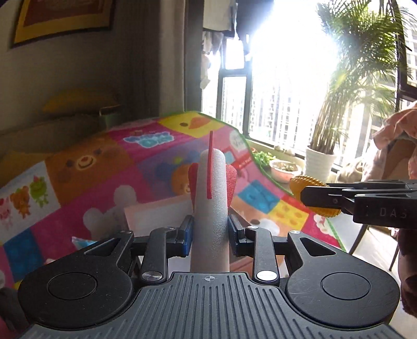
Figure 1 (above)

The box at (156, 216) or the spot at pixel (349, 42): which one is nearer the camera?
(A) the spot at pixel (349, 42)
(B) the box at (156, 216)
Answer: B
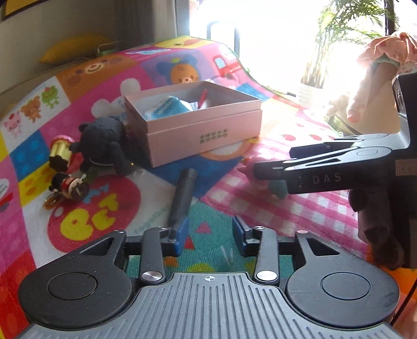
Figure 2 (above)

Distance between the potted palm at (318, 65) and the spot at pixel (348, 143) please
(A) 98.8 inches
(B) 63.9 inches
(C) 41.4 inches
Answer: B
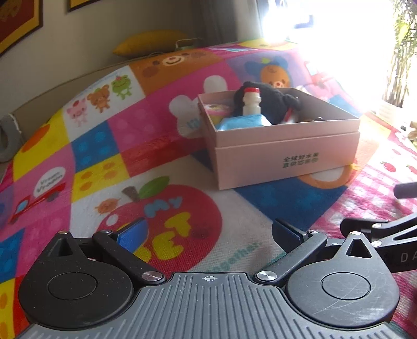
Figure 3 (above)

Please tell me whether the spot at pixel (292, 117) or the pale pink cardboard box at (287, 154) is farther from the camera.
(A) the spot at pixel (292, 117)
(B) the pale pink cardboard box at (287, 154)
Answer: A
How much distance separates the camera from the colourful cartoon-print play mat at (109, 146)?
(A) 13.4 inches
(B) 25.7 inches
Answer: A
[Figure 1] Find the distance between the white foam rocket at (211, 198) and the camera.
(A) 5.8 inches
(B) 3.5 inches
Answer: A
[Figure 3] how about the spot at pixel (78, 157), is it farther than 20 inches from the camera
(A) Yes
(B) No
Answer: B
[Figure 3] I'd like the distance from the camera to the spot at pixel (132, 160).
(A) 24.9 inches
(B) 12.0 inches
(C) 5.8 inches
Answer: B
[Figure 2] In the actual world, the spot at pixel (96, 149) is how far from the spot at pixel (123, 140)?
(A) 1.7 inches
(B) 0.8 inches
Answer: A
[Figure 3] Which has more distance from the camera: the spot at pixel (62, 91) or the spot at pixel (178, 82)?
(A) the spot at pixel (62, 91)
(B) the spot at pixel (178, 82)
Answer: A
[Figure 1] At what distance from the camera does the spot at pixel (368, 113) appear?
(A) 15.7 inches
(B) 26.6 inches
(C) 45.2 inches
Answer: C
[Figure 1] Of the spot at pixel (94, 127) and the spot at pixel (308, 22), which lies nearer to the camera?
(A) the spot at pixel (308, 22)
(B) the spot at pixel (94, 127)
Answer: B
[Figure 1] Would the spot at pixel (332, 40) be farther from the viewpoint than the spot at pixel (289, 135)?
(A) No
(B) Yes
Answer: A
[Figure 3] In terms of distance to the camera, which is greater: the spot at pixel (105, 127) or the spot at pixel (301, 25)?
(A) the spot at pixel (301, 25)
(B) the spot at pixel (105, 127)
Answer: A
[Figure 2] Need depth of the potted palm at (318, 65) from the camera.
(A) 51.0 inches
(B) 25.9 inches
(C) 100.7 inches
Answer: A
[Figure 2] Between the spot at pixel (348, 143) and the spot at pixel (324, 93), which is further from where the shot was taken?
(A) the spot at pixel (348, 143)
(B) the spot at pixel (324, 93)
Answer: B
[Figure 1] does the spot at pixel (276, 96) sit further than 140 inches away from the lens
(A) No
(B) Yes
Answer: A
